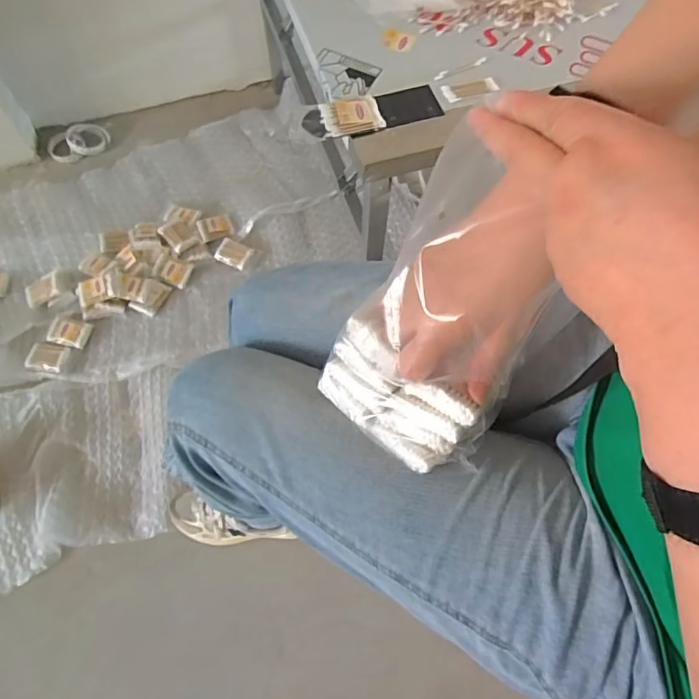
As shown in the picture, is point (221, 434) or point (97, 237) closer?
point (221, 434)

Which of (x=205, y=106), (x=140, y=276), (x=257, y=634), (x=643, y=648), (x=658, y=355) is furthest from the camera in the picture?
(x=205, y=106)

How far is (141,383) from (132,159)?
0.559 meters

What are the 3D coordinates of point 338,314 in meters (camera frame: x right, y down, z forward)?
(-0.010, -0.031, 0.445)

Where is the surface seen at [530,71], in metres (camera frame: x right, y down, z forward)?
(0.245, -0.377, 0.679)

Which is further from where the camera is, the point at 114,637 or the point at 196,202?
the point at 196,202

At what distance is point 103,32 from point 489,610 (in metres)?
1.298

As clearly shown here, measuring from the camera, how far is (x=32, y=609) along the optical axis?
2.693ft

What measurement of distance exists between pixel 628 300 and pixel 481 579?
0.215 metres

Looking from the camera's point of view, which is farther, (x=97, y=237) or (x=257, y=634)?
(x=97, y=237)

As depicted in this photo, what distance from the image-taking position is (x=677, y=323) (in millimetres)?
172

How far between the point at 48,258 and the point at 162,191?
0.925ft

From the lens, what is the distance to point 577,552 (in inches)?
12.29

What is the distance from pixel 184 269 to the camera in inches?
41.25

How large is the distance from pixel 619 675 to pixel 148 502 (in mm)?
782

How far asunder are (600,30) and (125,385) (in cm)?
97.5

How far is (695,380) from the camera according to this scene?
0.550 feet

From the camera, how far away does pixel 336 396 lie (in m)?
0.386

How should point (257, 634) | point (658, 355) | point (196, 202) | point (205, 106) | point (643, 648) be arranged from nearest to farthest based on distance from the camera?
1. point (658, 355)
2. point (643, 648)
3. point (257, 634)
4. point (196, 202)
5. point (205, 106)

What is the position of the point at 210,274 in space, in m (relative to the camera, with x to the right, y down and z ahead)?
(-0.294, -0.158, 1.055)

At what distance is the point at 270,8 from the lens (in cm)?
109.3

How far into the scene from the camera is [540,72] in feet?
2.221

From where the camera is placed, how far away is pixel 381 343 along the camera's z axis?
360mm
